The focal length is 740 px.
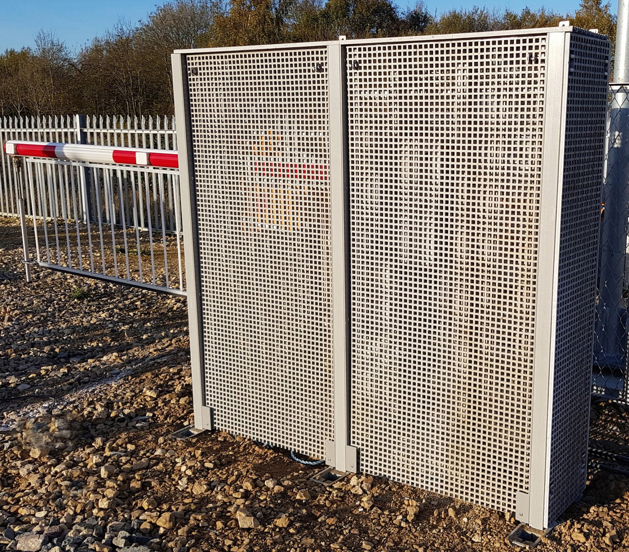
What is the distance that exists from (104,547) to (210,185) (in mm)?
2135

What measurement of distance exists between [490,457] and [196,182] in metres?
2.36

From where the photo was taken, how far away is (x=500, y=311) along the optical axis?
352 cm

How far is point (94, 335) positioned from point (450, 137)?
4676 millimetres

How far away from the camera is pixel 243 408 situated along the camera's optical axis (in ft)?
15.2

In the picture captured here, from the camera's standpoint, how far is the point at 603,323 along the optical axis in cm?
489

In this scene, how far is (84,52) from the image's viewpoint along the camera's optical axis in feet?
88.0

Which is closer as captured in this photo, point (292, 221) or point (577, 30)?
point (577, 30)

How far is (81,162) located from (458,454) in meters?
5.07

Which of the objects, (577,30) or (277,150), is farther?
(277,150)

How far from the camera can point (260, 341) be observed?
14.6 ft

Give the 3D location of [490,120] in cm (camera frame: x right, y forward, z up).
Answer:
(81, 340, 72)

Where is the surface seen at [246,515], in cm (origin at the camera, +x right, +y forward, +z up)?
(-34, 366, -118)

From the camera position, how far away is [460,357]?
12.0 ft

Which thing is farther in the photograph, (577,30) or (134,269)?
(134,269)

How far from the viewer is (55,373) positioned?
6.02m

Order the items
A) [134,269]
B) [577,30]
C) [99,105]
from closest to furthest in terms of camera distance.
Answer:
[577,30], [134,269], [99,105]

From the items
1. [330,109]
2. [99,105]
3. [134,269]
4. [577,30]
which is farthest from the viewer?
[99,105]

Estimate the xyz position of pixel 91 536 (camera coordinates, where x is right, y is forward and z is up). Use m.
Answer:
(-1.08, 3.58, -1.26)

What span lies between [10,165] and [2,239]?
3.83 meters

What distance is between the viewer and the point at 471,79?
3422 millimetres

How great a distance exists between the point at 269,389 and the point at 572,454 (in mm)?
1755

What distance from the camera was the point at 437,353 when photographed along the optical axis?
373 centimetres
